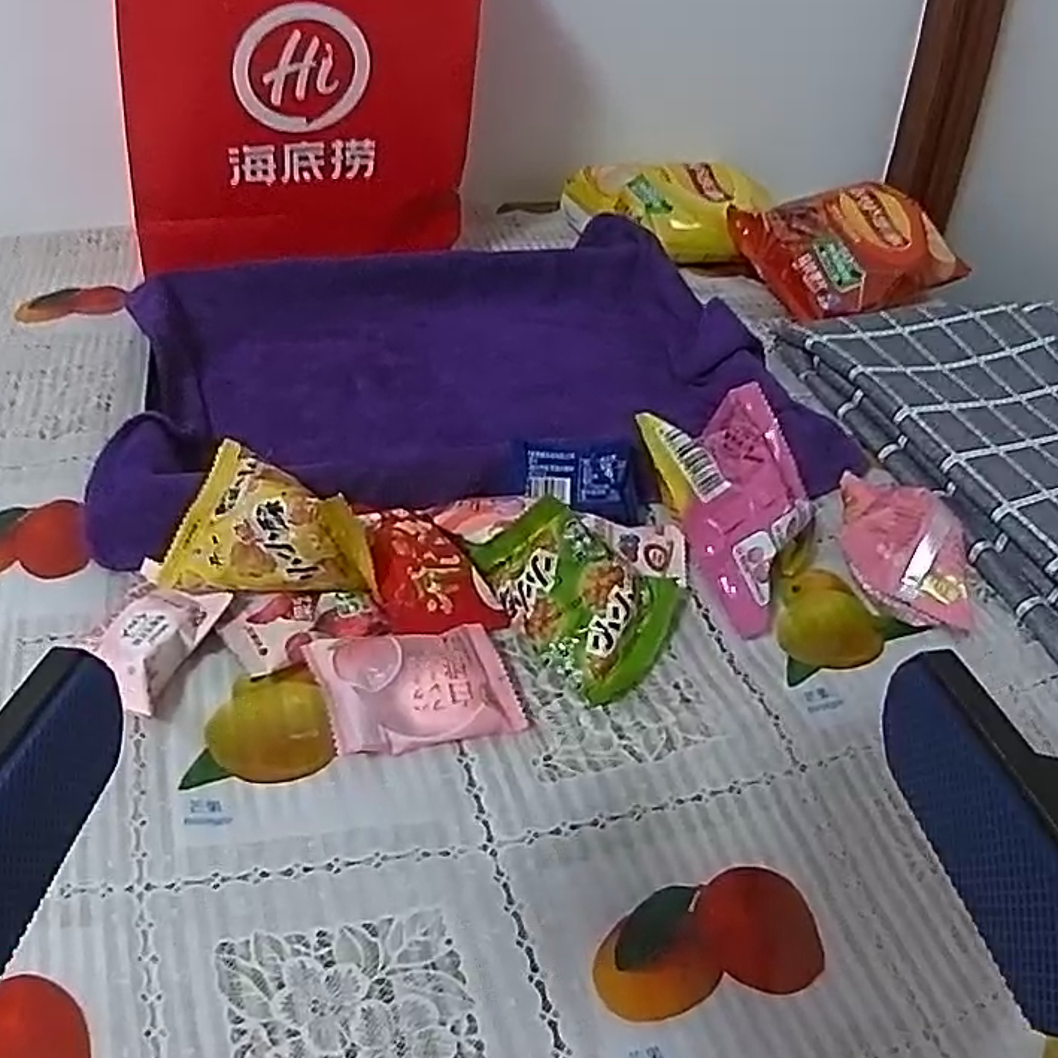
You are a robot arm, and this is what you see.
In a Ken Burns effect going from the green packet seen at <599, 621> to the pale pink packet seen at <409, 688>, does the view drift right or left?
left
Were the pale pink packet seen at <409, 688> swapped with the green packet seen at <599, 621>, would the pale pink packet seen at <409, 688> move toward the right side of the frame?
yes
